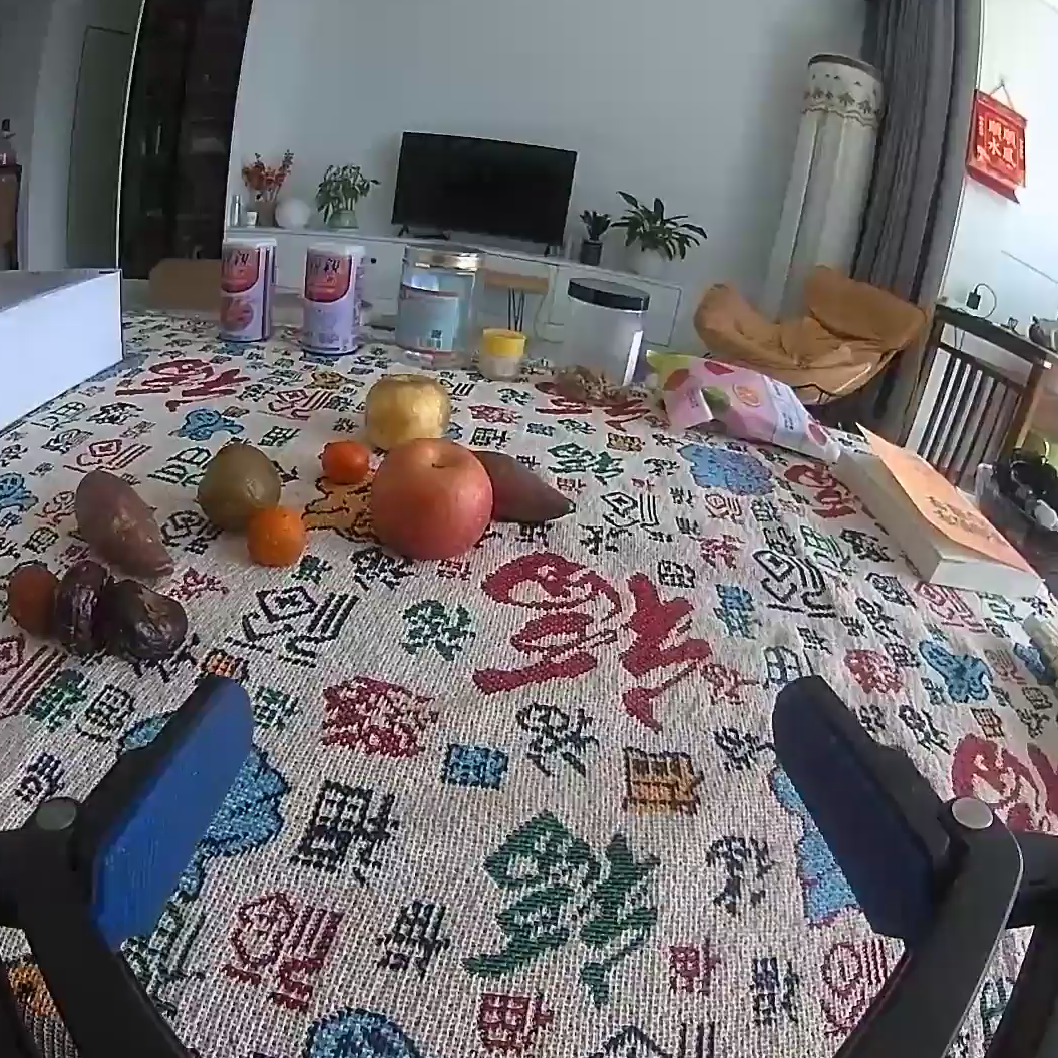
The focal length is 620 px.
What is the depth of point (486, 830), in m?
0.197
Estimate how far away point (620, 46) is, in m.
2.390
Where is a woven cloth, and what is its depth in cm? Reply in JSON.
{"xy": [512, 855], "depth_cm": 19.0}
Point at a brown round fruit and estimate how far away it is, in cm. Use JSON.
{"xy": [34, 584], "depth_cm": 22.1}
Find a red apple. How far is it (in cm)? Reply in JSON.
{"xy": [429, 488], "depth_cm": 31.9}
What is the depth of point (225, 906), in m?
0.150
